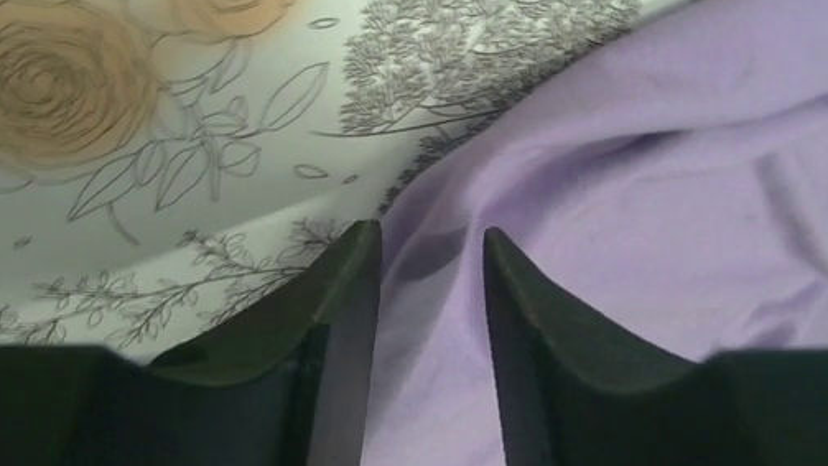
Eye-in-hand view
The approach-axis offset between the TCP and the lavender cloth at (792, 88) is 7 centimeters.
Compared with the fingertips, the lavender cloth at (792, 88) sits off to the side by 11 centimeters right.
